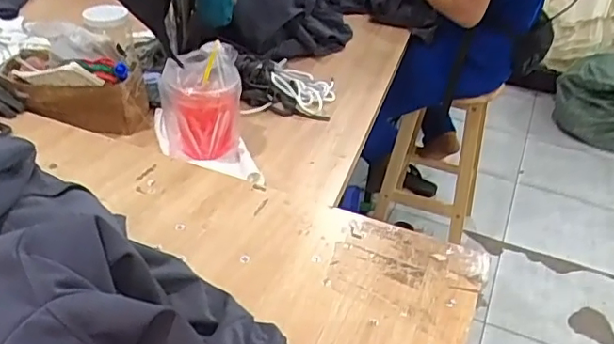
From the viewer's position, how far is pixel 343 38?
4.468ft

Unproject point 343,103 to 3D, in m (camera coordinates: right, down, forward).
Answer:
(0.071, -0.133, 1.114)

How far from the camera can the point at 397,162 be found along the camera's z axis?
168.4cm

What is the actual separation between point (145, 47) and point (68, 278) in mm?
957

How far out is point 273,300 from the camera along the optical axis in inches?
25.66

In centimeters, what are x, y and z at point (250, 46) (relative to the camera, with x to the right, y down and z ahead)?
(-11.8, -26.6, 121.0)

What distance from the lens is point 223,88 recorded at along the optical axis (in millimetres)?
883

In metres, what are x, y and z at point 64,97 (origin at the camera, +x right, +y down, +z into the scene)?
(-0.402, -0.124, 0.950)

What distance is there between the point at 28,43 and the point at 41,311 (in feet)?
3.356

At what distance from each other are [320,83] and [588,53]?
5.347ft

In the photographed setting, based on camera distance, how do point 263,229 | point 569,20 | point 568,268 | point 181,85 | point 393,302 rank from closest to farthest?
point 393,302 → point 263,229 → point 181,85 → point 568,268 → point 569,20

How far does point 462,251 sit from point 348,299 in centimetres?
17.3

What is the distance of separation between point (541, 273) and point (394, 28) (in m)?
0.908

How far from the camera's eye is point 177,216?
2.518 ft

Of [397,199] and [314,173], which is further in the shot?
[397,199]

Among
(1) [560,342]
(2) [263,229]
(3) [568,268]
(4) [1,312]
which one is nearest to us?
(4) [1,312]

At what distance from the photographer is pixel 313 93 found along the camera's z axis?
3.717 feet

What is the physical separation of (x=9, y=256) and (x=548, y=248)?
1.758 meters

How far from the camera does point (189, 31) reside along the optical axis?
1197 mm

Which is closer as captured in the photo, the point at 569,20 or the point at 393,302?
the point at 393,302

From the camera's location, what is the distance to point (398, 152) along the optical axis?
160.4 centimetres

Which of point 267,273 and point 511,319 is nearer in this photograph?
point 267,273

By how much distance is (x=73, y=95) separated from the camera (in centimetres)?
94.9
